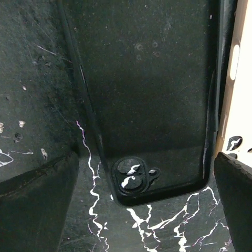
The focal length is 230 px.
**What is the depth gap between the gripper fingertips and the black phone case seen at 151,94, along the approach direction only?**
2.0 centimetres

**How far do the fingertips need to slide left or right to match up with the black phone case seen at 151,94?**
right: 0.4 centimetres

